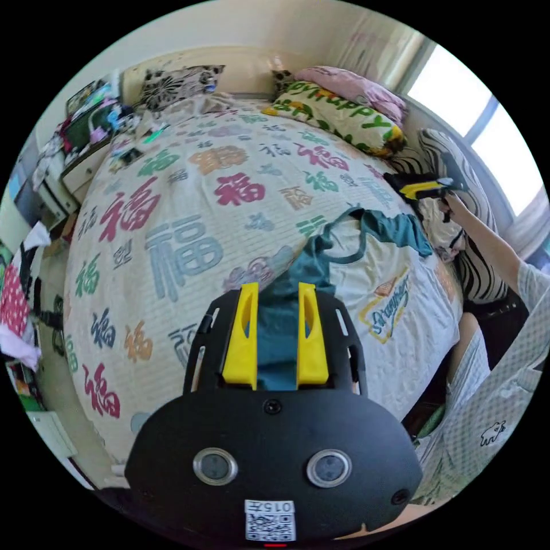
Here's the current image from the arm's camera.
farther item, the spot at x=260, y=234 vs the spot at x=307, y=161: the spot at x=307, y=161
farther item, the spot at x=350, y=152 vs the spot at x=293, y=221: the spot at x=350, y=152
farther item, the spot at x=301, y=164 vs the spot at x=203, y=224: the spot at x=301, y=164
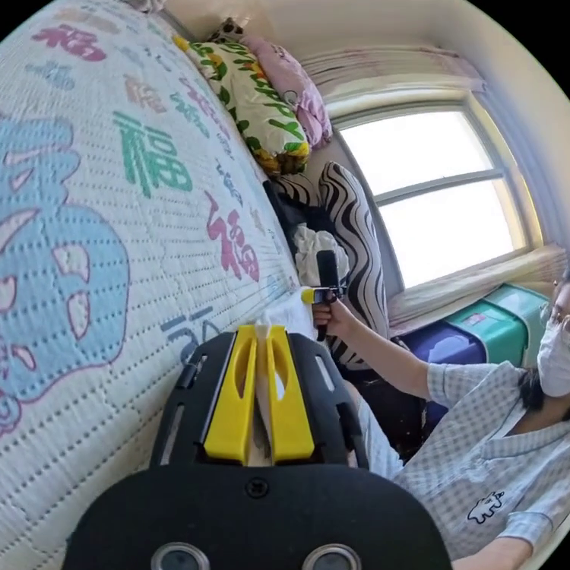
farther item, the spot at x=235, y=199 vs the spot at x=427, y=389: the spot at x=427, y=389
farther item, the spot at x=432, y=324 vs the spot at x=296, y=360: the spot at x=432, y=324
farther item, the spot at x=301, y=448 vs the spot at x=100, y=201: the spot at x=100, y=201
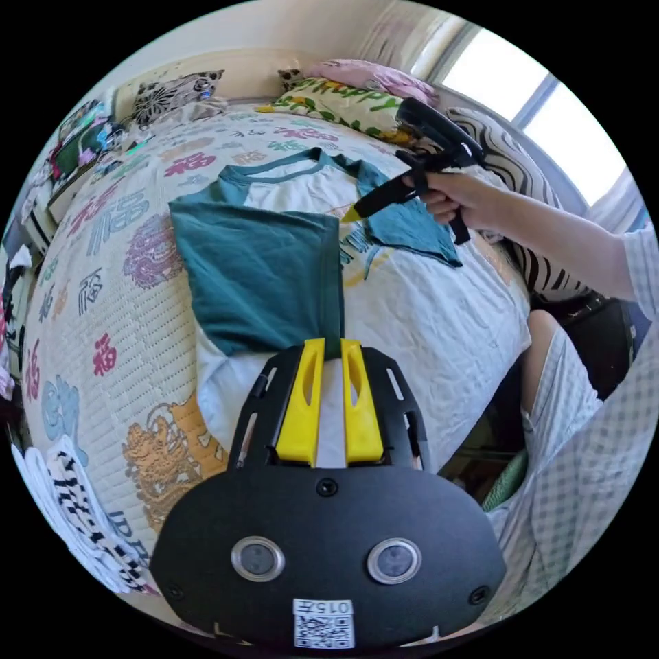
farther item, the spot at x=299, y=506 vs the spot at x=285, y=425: the spot at x=285, y=425
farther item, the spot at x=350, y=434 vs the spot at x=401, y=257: the spot at x=401, y=257
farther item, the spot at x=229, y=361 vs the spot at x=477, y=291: the spot at x=477, y=291
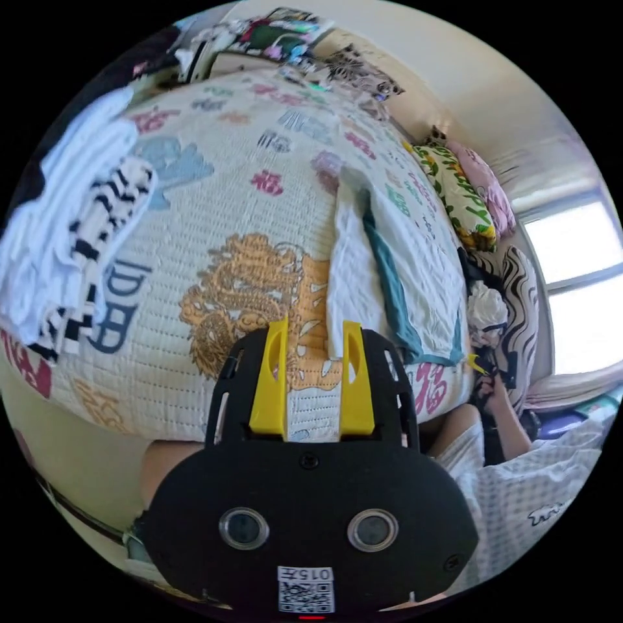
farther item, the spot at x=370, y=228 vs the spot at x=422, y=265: the spot at x=422, y=265
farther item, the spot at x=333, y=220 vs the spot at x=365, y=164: the spot at x=365, y=164
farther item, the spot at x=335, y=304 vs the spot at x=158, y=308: the spot at x=335, y=304
